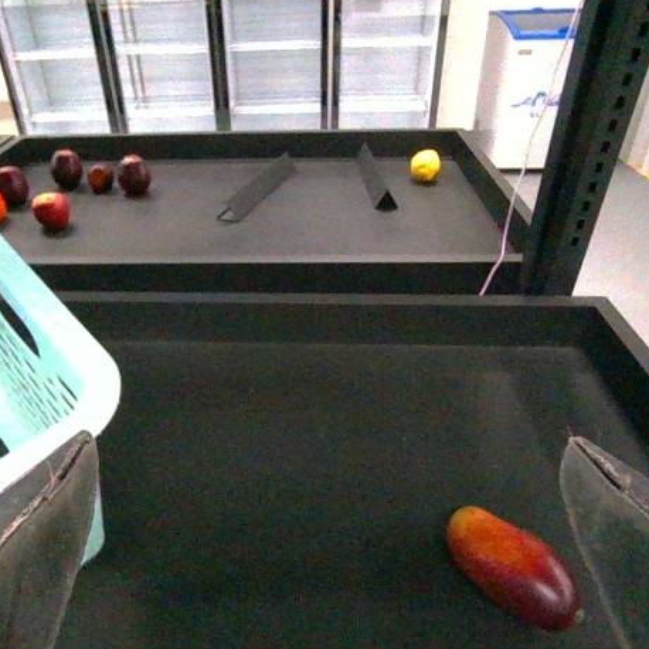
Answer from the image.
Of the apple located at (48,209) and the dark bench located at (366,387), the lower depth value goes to the dark bench.
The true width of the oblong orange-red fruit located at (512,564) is 6 cm.
